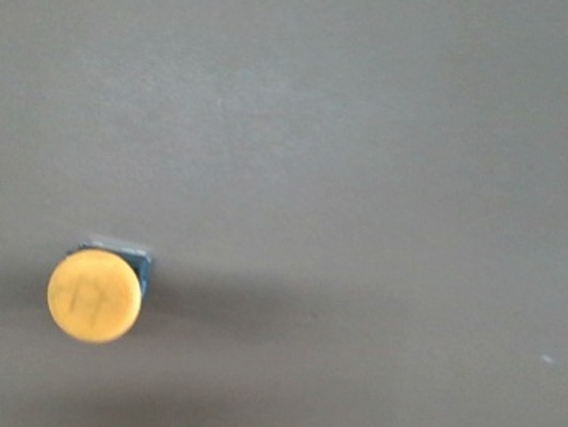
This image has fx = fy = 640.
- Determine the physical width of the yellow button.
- 3.9cm
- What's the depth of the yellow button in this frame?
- 26.5cm
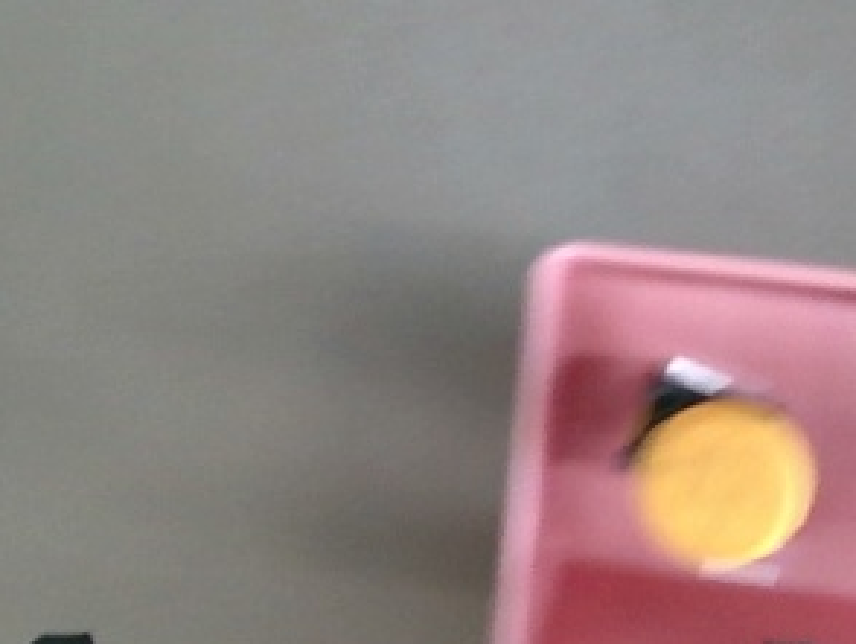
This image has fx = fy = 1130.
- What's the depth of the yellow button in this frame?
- 26.0cm
